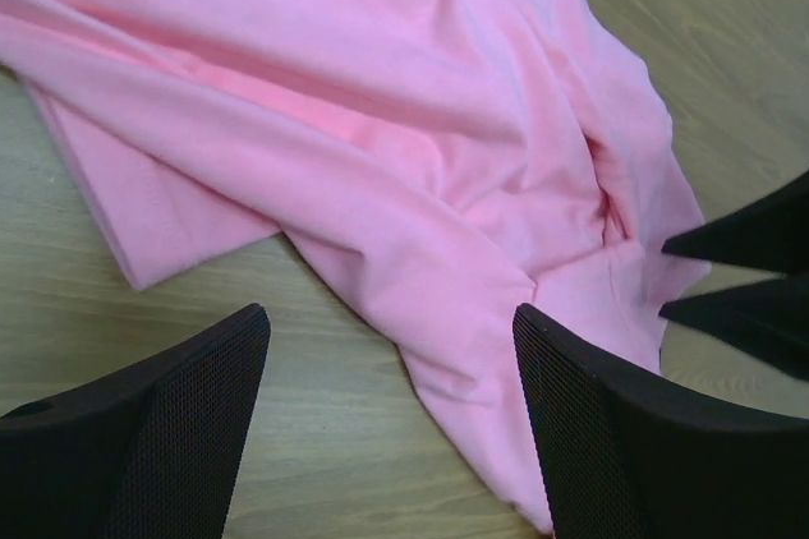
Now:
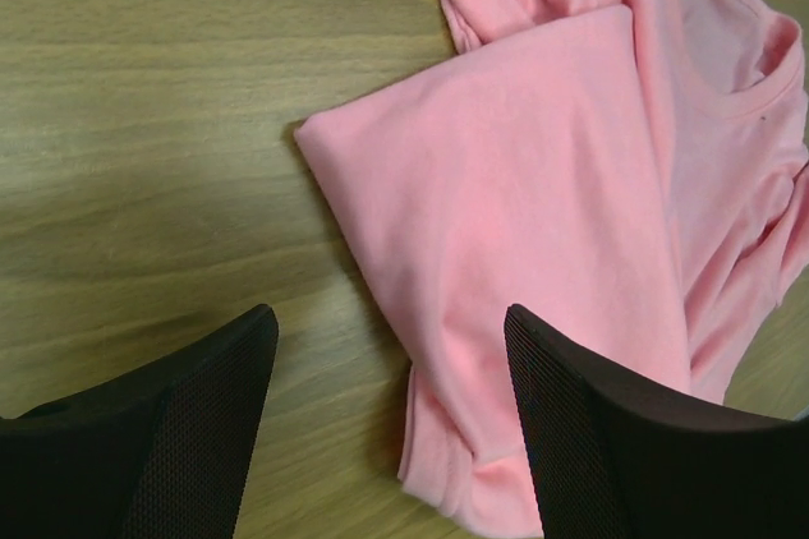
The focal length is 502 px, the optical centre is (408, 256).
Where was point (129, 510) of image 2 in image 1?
on the gripper
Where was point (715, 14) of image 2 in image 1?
hidden
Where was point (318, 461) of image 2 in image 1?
[400, 425]
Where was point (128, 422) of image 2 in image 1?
on the gripper
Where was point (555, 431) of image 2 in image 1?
on the gripper
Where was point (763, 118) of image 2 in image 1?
hidden
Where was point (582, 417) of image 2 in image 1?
on the gripper
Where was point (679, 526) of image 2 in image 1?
on the gripper
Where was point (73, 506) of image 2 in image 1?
on the gripper
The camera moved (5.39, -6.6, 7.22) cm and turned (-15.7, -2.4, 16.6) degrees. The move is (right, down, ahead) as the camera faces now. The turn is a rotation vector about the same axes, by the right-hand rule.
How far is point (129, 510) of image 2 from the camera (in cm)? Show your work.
Match in image 1: it moves with the camera, so can't triangulate
Estimated depth ≈ 7.4 cm
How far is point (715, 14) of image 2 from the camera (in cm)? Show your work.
Match in image 1: hidden, so can't triangulate
Estimated depth ≈ 31.0 cm
